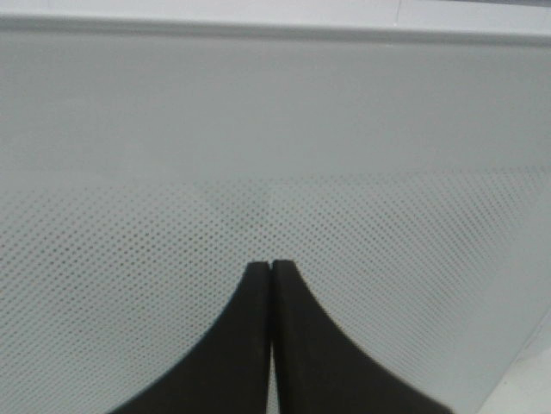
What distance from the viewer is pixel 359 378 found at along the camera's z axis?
0.066 m

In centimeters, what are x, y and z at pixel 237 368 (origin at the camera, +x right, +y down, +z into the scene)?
(-0.6, 2.9, 7.0)

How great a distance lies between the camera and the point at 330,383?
0.213 ft

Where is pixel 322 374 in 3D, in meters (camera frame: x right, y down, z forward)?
(0.008, 0.029, 0.067)

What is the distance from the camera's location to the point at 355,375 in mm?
67

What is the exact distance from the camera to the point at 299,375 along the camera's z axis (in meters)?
0.067

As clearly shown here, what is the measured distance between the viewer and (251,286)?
101 millimetres

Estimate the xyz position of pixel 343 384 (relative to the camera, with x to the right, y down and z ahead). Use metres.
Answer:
(0.010, 0.029, 0.064)

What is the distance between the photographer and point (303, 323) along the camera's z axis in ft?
0.278

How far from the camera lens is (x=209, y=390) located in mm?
64

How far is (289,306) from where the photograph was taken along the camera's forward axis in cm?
9.2

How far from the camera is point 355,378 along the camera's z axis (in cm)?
6.6
